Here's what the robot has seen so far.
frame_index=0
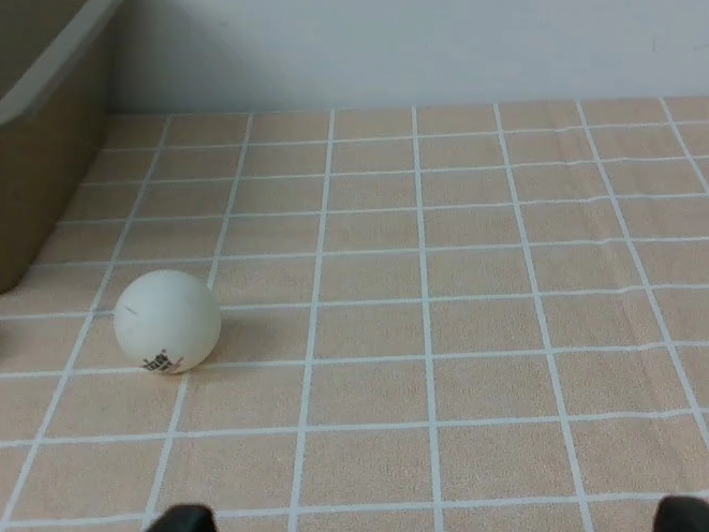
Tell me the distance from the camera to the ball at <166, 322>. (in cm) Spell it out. thirty-six centimetres
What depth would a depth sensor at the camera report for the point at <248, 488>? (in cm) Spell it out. thirty-three centimetres
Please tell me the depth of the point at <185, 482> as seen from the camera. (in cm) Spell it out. thirty-four centimetres
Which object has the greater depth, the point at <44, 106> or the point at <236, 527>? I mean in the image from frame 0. the point at <44, 106>
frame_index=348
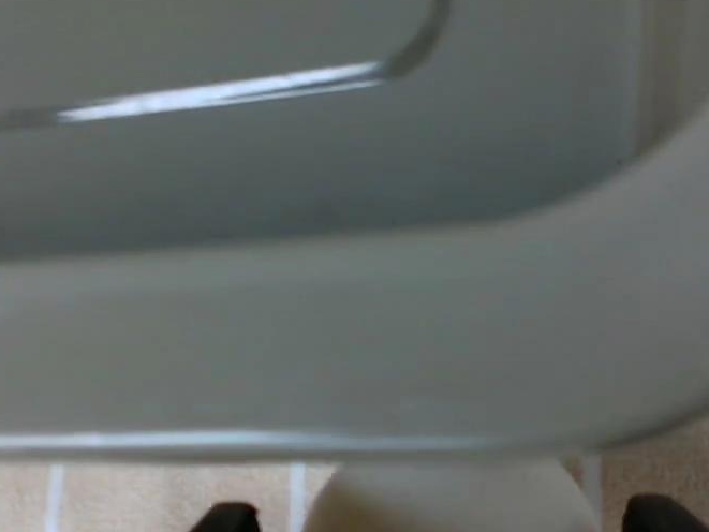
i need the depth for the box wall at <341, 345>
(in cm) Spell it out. six centimetres
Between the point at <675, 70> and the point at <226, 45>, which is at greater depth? the point at <226, 45>
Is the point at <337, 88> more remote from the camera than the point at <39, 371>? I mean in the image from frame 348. yes
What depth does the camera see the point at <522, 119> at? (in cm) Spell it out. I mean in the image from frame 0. fifty-six centimetres
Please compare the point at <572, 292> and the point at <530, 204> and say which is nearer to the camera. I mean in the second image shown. the point at <572, 292>
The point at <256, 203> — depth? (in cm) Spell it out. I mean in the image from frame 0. fifty centimetres
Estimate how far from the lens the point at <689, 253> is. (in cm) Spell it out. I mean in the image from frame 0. forty-three centimetres
